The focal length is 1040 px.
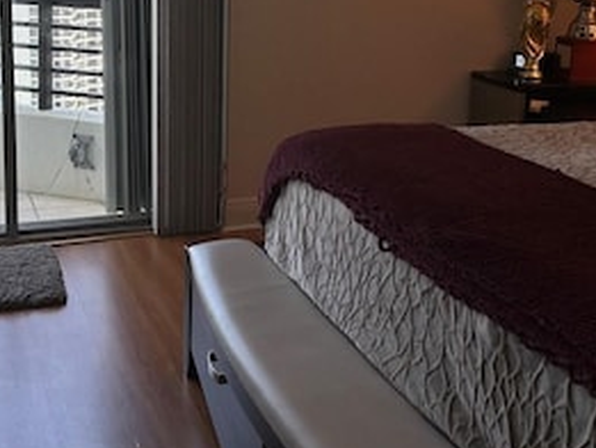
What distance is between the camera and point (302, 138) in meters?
2.90

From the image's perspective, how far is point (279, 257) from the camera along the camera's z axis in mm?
2952

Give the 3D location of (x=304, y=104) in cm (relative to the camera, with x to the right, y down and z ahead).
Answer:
(3, -51, 443)

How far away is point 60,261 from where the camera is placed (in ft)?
13.3

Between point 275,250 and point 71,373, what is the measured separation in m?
0.72

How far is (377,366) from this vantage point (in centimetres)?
227

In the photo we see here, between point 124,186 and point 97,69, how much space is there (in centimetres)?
51

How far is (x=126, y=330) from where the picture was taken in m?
3.44

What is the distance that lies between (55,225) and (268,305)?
207cm

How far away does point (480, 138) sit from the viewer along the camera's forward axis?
117 inches

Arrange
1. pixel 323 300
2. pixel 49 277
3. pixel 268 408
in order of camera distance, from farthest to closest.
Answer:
pixel 49 277
pixel 323 300
pixel 268 408

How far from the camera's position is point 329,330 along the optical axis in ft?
7.98

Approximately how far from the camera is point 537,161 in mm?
2752

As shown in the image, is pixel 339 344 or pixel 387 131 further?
pixel 387 131

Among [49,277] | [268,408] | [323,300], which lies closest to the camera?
[268,408]

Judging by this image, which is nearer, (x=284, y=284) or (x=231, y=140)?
(x=284, y=284)

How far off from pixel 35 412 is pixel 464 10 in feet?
8.66

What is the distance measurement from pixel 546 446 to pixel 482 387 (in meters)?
0.20

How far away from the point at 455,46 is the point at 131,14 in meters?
1.44

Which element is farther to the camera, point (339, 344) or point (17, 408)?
point (17, 408)

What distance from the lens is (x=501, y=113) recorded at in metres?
4.33

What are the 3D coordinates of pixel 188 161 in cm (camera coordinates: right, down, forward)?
(-45, -26, 430)

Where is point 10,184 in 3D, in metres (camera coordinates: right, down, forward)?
(-1.18, -0.17, 4.27)
